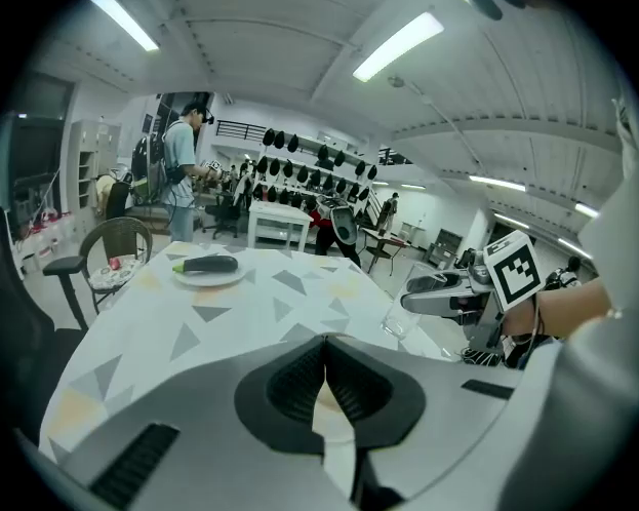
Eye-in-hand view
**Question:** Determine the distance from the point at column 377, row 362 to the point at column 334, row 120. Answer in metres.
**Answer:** ~3.559 metres.

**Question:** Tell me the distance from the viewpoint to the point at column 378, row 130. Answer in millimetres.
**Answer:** ~2617 millimetres.

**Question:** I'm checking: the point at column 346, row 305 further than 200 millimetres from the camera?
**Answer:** Yes.

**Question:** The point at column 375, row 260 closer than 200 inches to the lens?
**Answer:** Yes.

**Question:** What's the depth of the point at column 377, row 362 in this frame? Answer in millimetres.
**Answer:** ~66 millimetres.

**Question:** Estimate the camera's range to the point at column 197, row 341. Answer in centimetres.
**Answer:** ~19.0 centimetres.

